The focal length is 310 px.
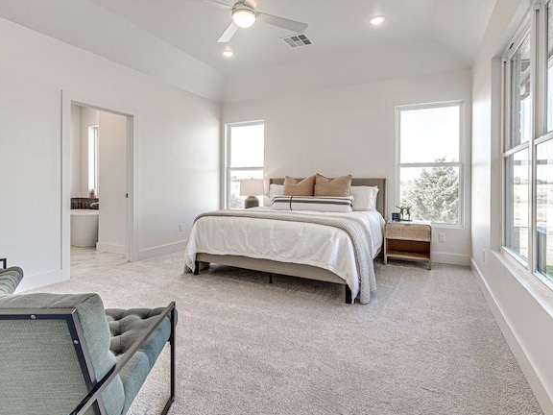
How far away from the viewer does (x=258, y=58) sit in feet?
15.8

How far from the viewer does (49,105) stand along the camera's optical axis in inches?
130

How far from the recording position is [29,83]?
3.13m

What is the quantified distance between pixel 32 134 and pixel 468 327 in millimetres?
4313

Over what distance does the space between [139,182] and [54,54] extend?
1.74m

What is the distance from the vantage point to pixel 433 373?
1724mm

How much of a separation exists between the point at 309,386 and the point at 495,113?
278 cm

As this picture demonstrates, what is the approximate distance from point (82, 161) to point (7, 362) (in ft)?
23.0

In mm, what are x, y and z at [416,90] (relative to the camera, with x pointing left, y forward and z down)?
(-1989, 4557, -1660)

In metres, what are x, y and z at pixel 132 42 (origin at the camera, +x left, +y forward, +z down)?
(1.82, 3.98, -2.08)

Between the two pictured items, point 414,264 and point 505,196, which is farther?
point 414,264

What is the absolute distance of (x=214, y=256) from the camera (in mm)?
3540

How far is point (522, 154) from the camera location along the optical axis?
2.29 metres

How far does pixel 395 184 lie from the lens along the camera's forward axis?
471 cm

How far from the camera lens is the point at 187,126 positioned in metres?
5.28

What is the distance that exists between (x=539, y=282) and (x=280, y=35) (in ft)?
12.4

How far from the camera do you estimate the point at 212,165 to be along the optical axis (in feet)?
19.3

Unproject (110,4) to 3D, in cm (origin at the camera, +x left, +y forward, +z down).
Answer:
(178, 338, -218)

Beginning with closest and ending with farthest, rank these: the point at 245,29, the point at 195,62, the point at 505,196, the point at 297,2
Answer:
the point at 505,196, the point at 297,2, the point at 245,29, the point at 195,62

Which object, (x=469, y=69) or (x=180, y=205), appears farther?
(x=180, y=205)

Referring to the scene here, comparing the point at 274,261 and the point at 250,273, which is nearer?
the point at 274,261

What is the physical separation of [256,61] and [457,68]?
9.32 feet

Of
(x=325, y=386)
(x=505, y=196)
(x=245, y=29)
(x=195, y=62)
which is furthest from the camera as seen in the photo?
(x=195, y=62)
